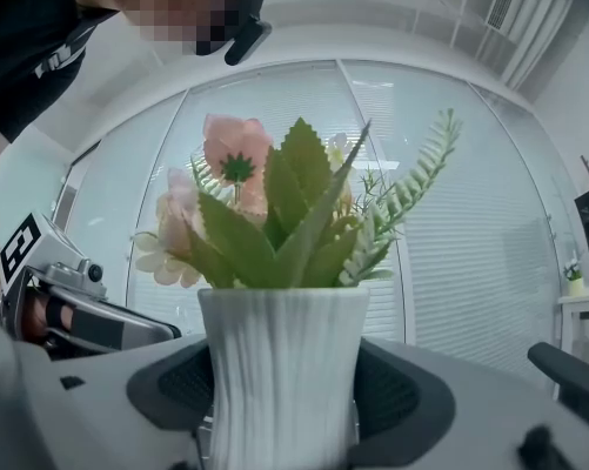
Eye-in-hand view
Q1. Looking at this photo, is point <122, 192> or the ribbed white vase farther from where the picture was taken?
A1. point <122, 192>

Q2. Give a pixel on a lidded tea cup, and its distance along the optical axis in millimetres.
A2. Lidded tea cup not found

